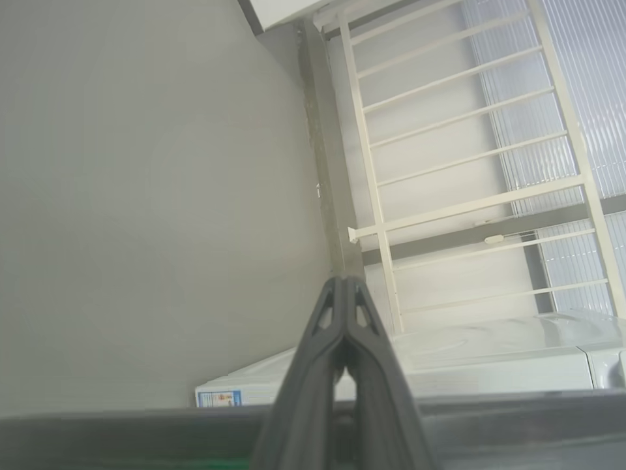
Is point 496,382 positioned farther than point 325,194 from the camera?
No

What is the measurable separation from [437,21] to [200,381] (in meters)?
1.42

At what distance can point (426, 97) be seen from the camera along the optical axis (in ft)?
3.77

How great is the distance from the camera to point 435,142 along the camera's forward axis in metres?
1.13

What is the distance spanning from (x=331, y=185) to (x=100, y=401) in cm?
96.8

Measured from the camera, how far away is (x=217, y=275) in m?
0.81

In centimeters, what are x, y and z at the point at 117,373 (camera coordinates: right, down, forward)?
(-32.1, 22.8, 56.2)

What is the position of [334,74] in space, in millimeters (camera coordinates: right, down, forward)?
(95, -691, 1350)

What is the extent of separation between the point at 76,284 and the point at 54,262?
47mm

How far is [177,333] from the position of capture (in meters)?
0.68

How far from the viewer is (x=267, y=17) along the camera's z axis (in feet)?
3.75

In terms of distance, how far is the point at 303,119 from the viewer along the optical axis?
142.5 centimetres

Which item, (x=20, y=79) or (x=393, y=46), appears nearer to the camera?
(x=20, y=79)

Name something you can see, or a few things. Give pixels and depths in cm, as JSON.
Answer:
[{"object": "white railing", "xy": [458, 163], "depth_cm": 108.8}]

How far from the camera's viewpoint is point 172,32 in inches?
32.61

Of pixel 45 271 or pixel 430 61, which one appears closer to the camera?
pixel 45 271

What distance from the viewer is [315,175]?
1392 mm

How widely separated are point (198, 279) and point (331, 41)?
3.870 ft
